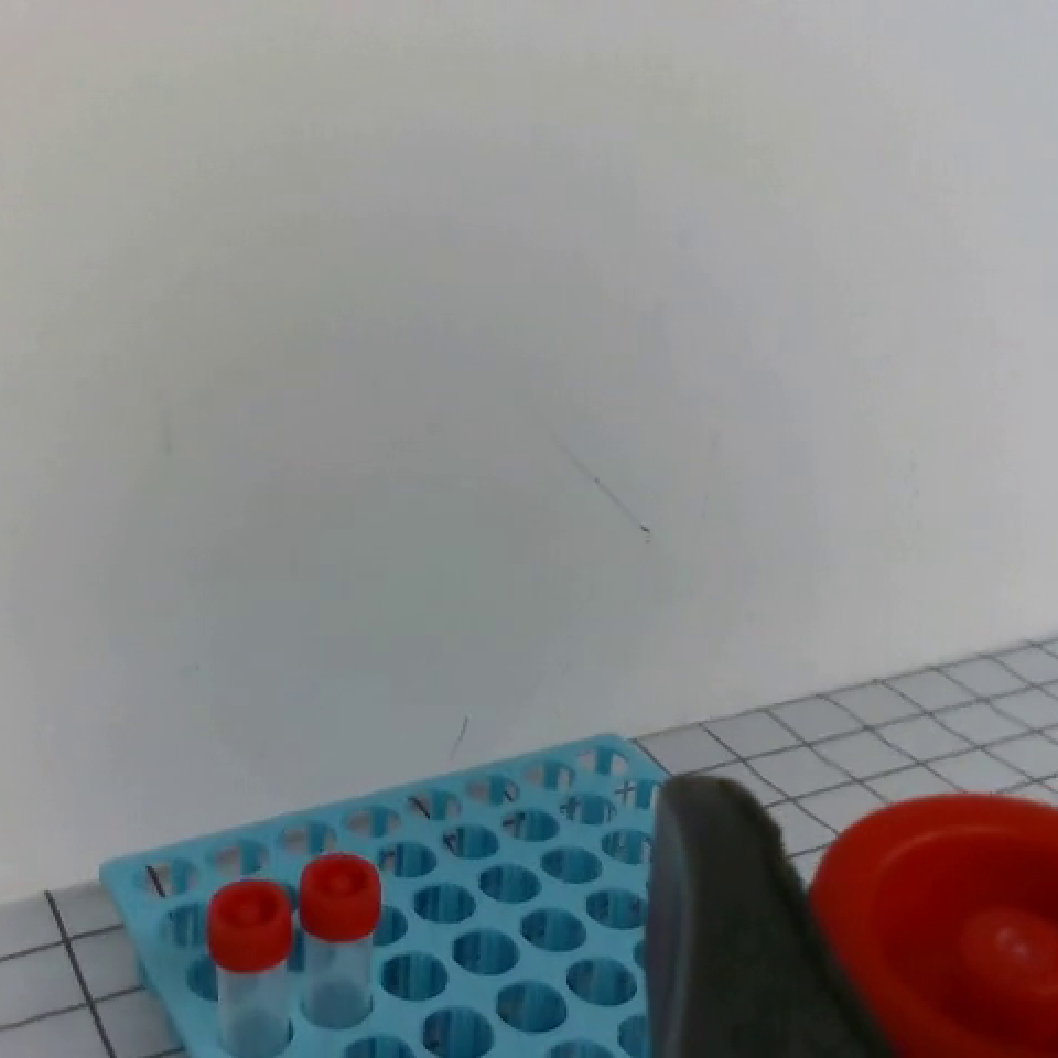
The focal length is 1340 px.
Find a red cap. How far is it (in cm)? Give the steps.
Position in the image: (338, 898)
Edge pixels: (340, 854), (340, 942)
Size in the image = 942 - 854 = 88 px
Actual size: about 3.4 cm
Distance = focal length * actual size / size in the image = 1340 * 3.4 / 88 = 51.8 cm
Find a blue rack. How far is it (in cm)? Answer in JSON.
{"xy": [514, 860], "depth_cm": 60.5}
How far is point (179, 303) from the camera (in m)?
0.574
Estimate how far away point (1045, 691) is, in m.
0.897
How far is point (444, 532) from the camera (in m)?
0.681
